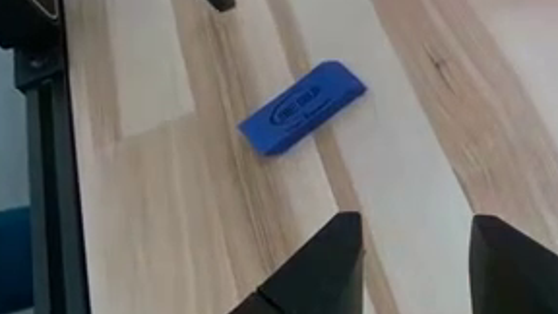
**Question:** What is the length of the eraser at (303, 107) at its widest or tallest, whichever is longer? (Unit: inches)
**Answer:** 2.0

